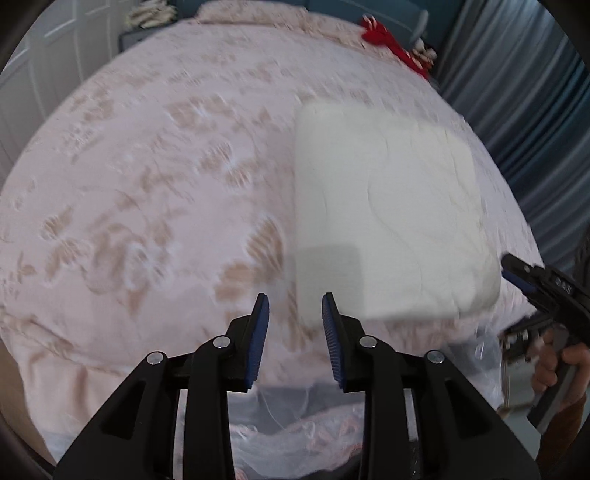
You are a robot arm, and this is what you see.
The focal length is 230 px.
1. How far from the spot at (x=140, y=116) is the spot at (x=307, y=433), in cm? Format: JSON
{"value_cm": 56.2}
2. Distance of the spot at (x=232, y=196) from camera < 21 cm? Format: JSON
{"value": false}
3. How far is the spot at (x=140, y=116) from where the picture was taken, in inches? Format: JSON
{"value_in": 12.4}
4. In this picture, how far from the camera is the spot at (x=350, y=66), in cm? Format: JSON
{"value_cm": 70.7}
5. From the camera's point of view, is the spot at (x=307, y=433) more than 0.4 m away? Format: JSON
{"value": false}
